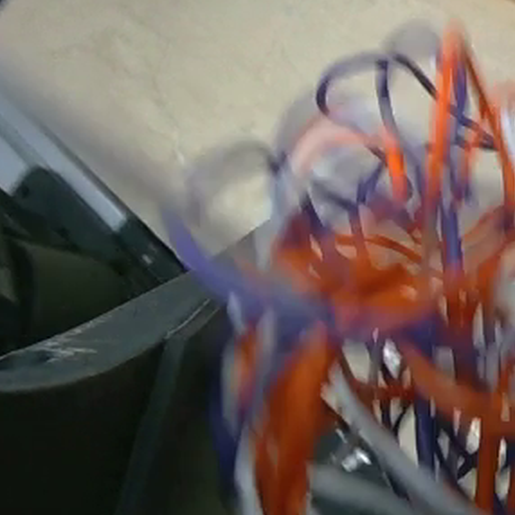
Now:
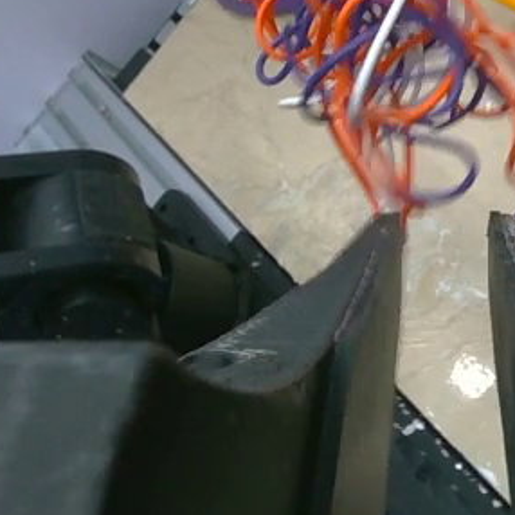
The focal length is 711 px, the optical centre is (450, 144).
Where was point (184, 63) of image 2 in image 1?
[48, 9]
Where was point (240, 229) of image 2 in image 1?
[127, 216]
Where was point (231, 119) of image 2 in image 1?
[110, 78]
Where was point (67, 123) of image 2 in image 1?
out of view
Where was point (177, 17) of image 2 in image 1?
out of view
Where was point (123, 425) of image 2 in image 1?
on the gripper
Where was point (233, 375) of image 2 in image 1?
on the gripper
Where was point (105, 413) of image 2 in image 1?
on the gripper
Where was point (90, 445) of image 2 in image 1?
on the gripper
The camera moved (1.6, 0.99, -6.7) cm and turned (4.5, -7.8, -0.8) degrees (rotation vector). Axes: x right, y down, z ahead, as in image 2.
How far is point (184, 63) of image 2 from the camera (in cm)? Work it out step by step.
Same point in image 1: (48, 9)
Lens distortion: too large to triangulate
Depth by eye ~ 52.8 cm
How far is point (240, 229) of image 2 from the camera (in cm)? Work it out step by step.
Same point in image 1: (127, 216)
Lens distortion: small
Corrected for the turn = (127, 216) rotated by (-4.5, 7.8, 0.8) degrees = (234, 264)
Parallax in y = 264 - 229 = 35 px
Pixels from centre = 264 - 144 = 120 px
Depth = (focal length * move down - pixels from centre * move ahead) / parallax = (711 * 0.99 - 120 * (-6.7)) / 35 = (703.89 - (-804)) / 35 = 1507.89 / 35 = 43.1 cm
